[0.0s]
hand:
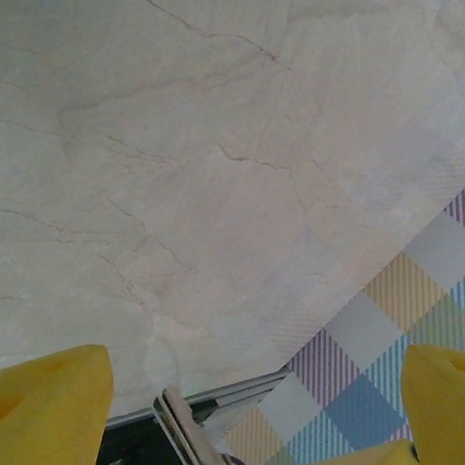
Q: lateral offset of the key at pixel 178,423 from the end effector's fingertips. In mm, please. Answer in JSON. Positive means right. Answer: {"right_mm": -72}
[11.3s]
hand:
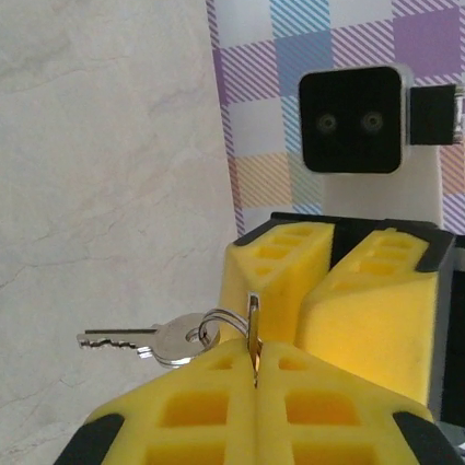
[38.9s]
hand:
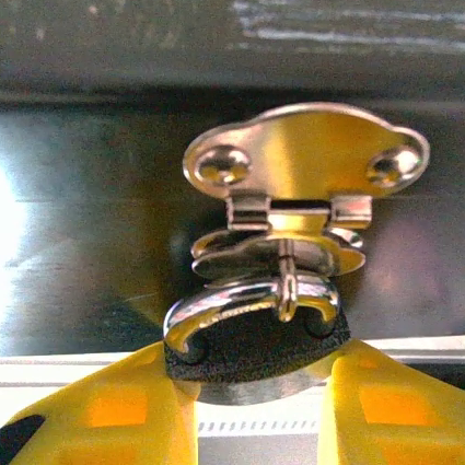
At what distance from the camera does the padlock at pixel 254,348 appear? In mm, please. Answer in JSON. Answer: {"estimate_mm": 71}
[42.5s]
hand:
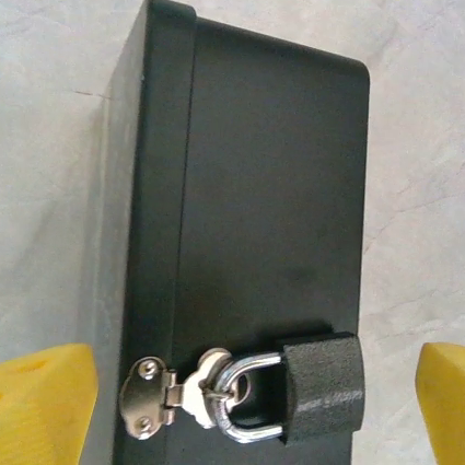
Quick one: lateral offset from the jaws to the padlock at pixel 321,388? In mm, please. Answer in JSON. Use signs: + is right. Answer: {"right_mm": 20}
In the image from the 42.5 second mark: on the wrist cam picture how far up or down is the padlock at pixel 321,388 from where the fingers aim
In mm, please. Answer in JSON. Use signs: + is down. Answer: {"down_mm": 37}
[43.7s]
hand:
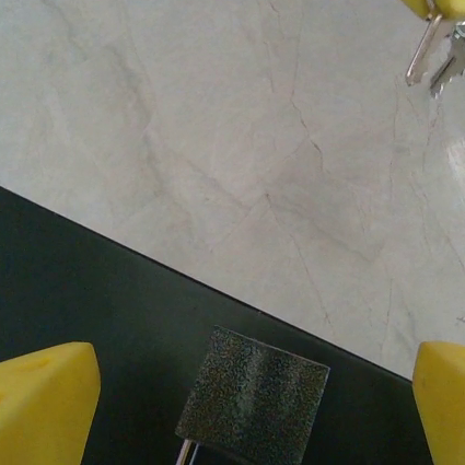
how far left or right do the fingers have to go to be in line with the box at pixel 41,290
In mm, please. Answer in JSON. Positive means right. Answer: {"right_mm": -65}
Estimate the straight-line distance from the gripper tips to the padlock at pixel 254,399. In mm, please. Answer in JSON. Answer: {"estimate_mm": 15}
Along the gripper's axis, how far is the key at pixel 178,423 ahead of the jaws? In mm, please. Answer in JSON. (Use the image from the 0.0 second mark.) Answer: {"estimate_mm": 209}
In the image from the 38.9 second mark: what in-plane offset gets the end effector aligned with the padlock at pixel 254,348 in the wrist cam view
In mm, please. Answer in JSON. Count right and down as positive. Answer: {"right_mm": -1, "down_mm": -20}
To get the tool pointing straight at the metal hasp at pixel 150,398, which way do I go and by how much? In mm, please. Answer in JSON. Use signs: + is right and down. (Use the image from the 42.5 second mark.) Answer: {"right_mm": -30, "down_mm": 32}
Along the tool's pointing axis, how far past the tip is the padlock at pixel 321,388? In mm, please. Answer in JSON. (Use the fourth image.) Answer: {"estimate_mm": 26}
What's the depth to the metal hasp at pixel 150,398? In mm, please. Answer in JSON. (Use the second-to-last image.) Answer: {"estimate_mm": 123}
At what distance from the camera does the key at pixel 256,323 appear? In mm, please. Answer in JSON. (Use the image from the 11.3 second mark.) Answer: {"estimate_mm": 94}
